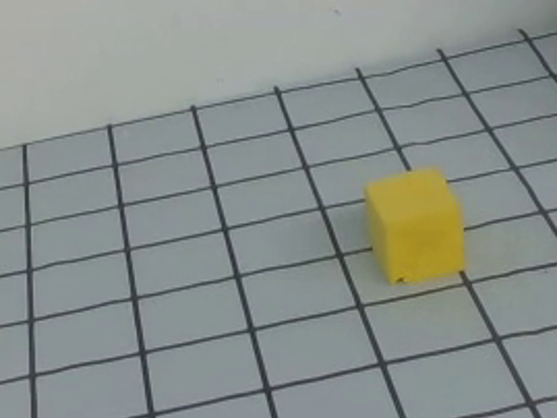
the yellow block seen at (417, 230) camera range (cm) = 53
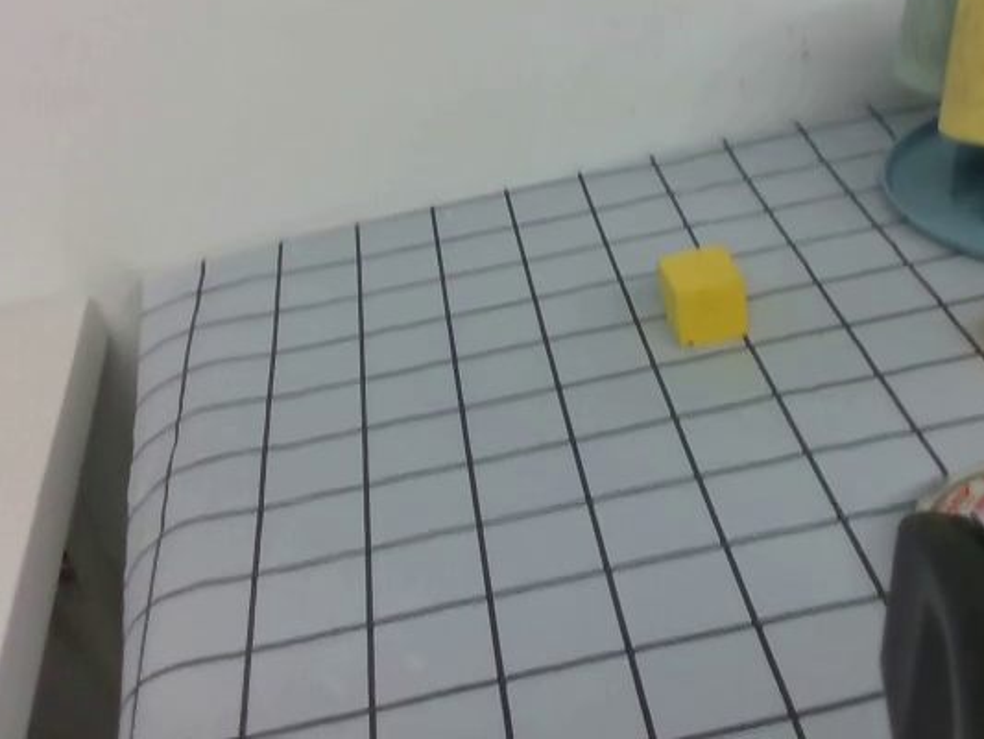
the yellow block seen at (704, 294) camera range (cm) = 53
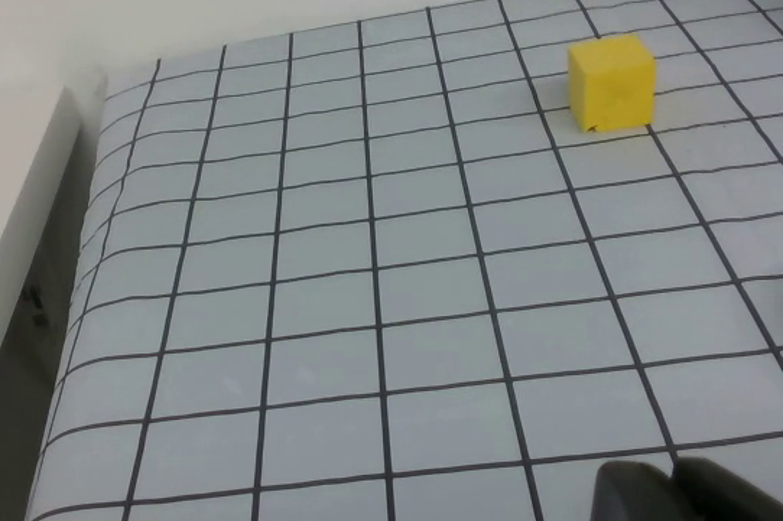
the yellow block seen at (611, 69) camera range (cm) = 43
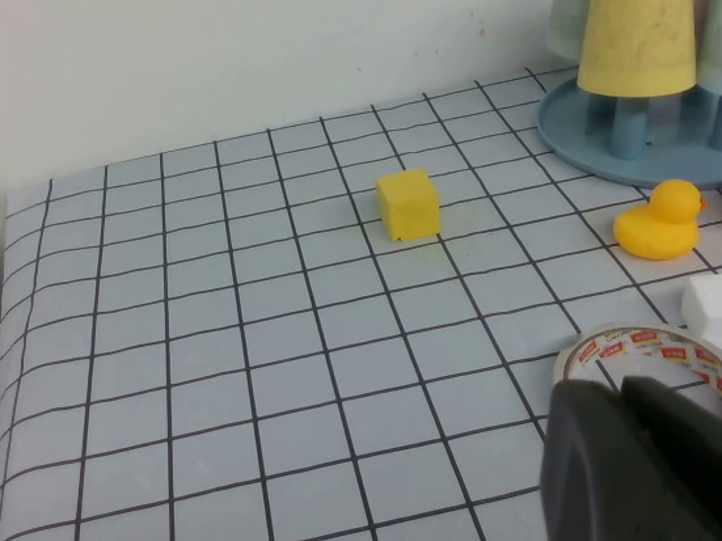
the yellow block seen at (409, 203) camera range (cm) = 53
